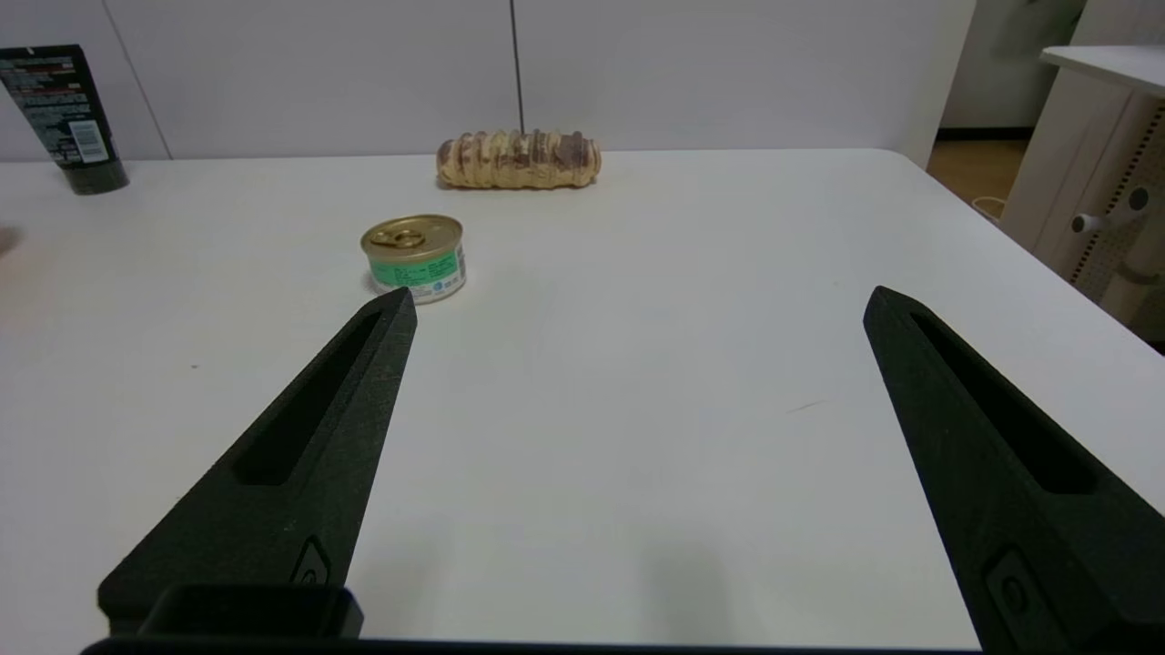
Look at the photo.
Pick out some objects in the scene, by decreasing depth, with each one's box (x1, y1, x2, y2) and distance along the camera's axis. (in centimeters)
1. white cabinet: [108, 0, 519, 158]; 61.2 cm
2. white cabinet: [514, 0, 974, 163]; 59.2 cm
3. brown ridged roll: [437, 130, 602, 189]; 53.4 cm
4. black squeeze tube: [0, 45, 129, 195]; 53.3 cm
5. green tin can: [360, 215, 466, 304]; 38.1 cm

